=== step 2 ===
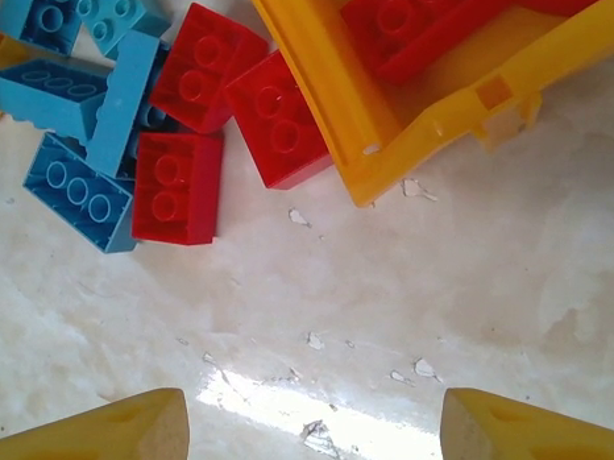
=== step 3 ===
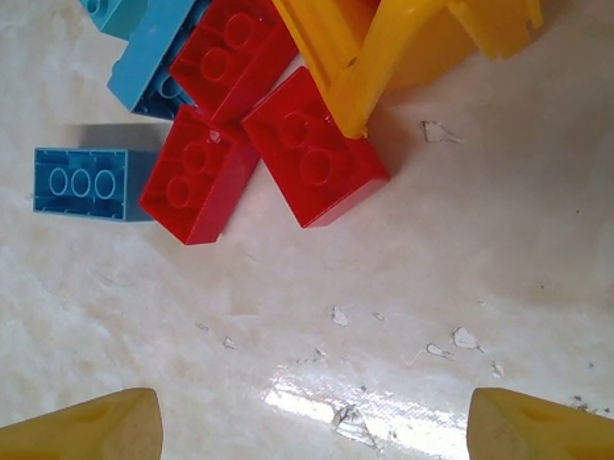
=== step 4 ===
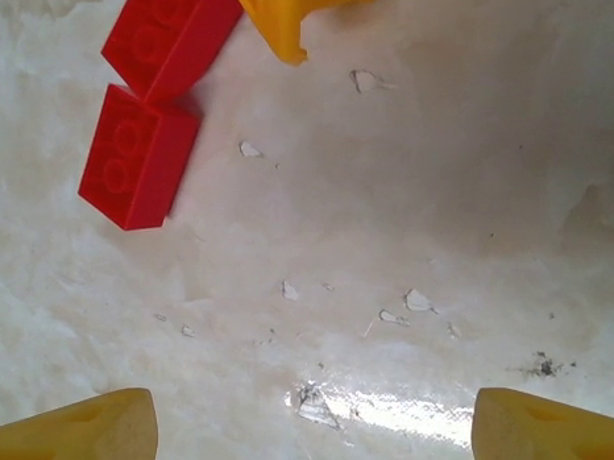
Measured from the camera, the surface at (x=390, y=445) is 17.4 centimeters away.
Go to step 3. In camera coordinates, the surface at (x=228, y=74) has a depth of 19.3 centimeters.
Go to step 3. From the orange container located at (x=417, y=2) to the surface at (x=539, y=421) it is 8.1 centimeters.
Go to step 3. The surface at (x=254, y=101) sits 20.3 centimeters from the camera.
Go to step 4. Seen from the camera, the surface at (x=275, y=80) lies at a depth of 18.5 centimeters.
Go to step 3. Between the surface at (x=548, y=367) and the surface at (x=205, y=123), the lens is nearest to the surface at (x=548, y=367).
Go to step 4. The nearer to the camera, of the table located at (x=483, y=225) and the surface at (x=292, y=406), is the table located at (x=483, y=225).
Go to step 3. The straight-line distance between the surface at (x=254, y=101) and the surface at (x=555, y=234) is 11.9 centimeters.
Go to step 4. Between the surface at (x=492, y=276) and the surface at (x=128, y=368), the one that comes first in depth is the surface at (x=492, y=276).
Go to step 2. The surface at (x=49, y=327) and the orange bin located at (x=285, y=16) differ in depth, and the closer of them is the orange bin located at (x=285, y=16).
